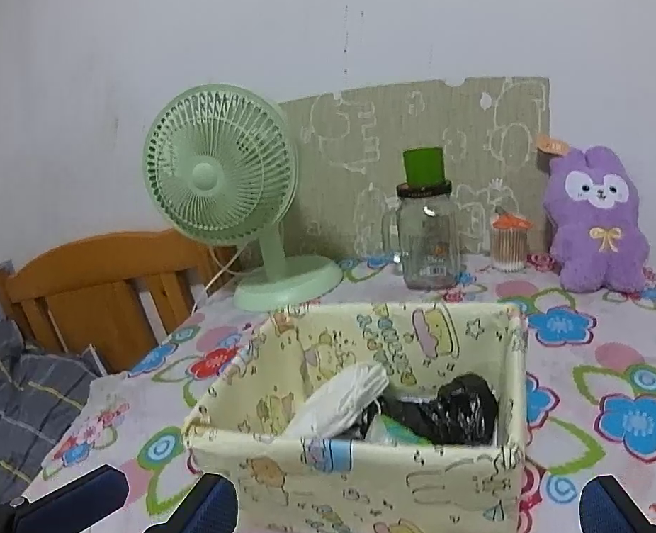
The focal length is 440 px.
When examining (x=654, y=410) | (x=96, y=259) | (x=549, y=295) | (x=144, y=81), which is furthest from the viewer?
(x=96, y=259)

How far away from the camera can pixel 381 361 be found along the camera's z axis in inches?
13.52

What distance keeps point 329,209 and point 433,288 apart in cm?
25.1

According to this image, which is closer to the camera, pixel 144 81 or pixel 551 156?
pixel 551 156

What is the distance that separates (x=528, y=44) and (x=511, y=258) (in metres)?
0.330

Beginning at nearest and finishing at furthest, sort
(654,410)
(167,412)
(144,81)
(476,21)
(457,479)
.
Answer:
(457,479)
(654,410)
(167,412)
(476,21)
(144,81)

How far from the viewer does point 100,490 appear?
0.452ft

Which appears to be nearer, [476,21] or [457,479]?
[457,479]

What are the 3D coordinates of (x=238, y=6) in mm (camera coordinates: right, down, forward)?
(-172, -455, 650)

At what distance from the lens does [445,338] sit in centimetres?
31.7

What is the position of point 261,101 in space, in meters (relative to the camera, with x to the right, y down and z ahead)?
(-0.084, -0.198, 0.492)

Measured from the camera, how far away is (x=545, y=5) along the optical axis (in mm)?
504

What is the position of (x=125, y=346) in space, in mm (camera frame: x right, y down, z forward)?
(-517, 175, 1009)

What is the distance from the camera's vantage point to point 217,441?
22.5cm

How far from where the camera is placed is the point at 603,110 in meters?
0.528

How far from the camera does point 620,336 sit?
386 mm

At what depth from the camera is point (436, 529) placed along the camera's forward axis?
201 mm

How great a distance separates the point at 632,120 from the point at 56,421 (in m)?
1.236

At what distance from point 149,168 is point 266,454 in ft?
1.517

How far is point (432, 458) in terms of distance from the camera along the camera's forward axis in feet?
0.594

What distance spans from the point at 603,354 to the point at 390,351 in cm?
22.4

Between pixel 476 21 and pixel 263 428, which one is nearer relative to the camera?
pixel 263 428

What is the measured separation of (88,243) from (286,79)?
1.920 feet
